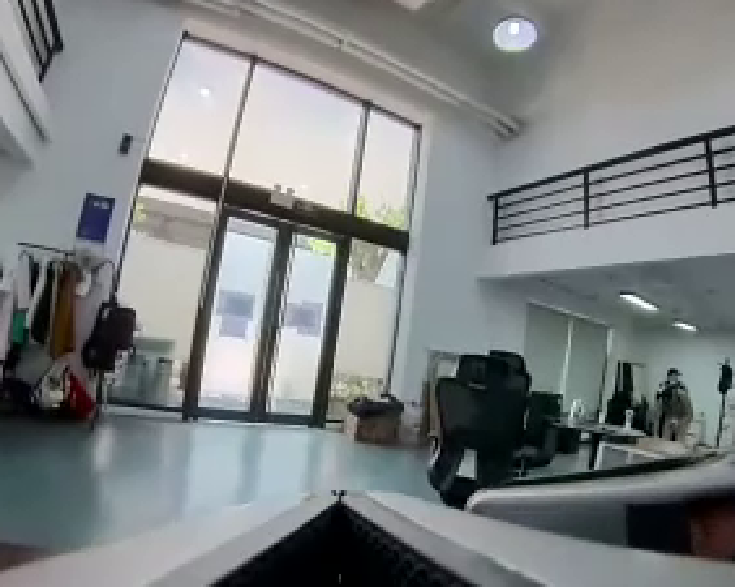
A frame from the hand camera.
the spot at [559, 382] camera range (feet)	21.0
depth at the spot at [235, 202] (feet)	13.8
camera depth of the spot at [220, 207] (feet)	13.5
the spot at [384, 264] depth (from camera) (feet)	17.1
